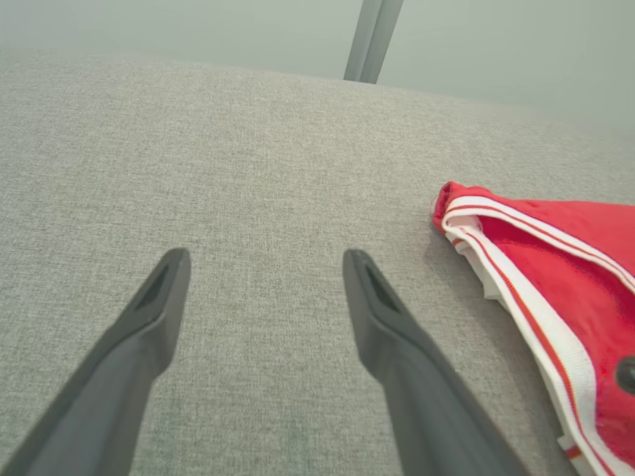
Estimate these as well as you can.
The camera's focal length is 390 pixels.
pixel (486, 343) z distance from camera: 18.7 centimeters
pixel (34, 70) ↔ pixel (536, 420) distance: 40.5 centimeters
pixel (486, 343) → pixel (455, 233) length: 5.4 centimeters
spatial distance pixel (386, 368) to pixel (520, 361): 12.9 centimeters
